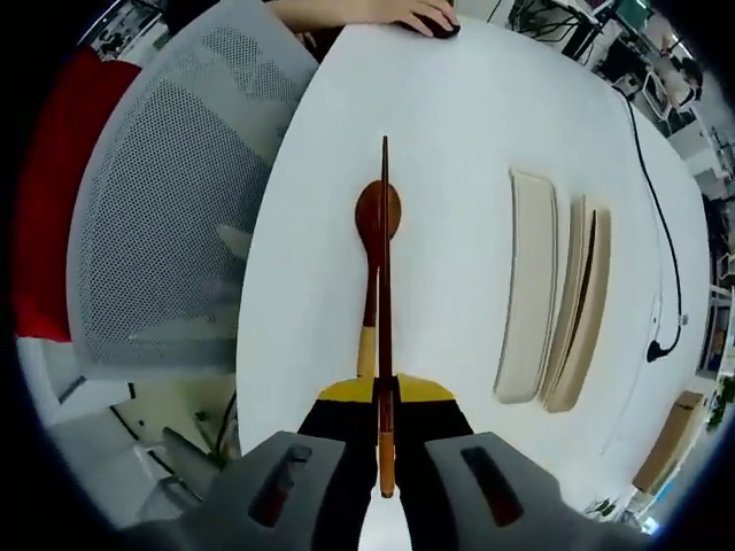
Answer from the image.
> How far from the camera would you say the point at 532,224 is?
206 mm.
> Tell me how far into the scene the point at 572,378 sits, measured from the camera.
178 mm.
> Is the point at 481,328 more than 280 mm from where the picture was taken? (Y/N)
N.
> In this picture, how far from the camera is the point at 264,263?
219 mm.
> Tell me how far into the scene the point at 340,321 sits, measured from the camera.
211 mm.
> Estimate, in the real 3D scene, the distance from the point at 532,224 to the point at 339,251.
191 mm.
